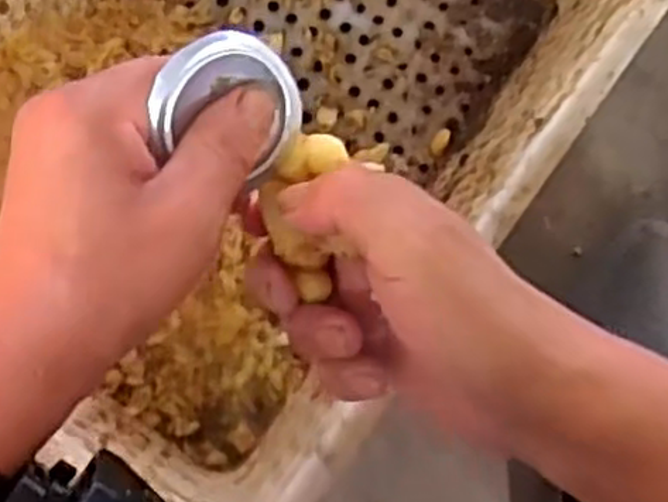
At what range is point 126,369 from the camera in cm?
73.6

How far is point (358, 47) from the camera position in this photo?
0.790 metres

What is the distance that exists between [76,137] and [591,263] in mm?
593

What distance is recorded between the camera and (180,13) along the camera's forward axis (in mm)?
771

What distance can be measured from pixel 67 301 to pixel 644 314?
1.945 feet

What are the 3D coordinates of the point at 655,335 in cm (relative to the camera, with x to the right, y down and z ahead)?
(24.7, 6.2, 77.6)

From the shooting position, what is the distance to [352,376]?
34.8cm

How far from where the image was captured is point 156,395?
74.1cm

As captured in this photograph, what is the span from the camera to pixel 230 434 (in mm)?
749

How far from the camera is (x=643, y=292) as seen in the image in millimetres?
777

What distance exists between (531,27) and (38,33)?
41.0cm

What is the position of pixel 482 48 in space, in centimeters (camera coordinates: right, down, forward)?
(12.6, -17.4, 80.0)

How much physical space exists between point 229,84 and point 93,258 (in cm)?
8.4

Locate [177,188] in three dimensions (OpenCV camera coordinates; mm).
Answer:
(-51, -20, 297)

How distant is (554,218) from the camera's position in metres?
0.823

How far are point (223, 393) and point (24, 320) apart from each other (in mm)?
478

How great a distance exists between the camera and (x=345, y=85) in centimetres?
78.5

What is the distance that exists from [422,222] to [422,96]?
504 millimetres
